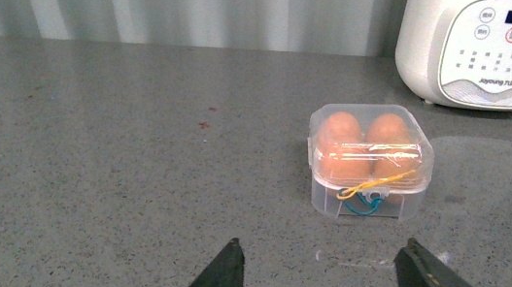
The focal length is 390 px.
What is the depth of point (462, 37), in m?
0.47
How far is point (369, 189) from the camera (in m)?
0.31
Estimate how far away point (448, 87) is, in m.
0.50
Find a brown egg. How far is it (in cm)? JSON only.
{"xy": [344, 164], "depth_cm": 31.0}
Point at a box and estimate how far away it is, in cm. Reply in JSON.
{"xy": [369, 150], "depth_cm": 31.5}
